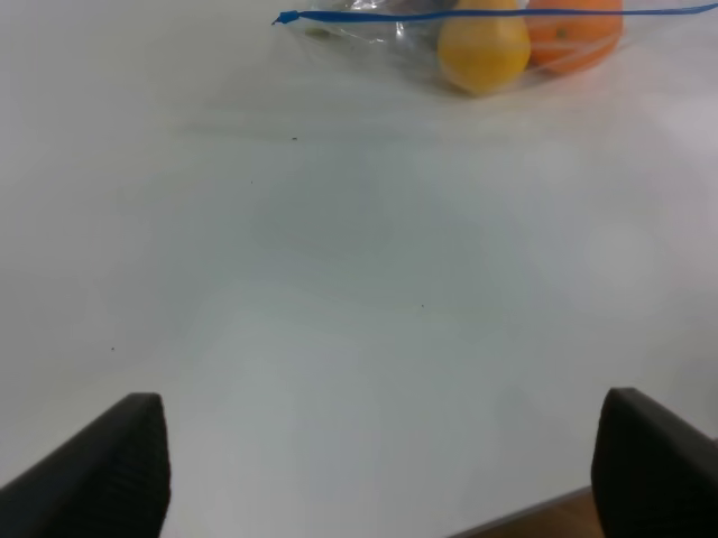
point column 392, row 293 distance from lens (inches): 15
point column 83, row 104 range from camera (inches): 18
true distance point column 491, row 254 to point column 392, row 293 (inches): 3
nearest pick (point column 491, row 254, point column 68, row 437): point column 68, row 437
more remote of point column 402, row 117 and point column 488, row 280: point column 402, row 117
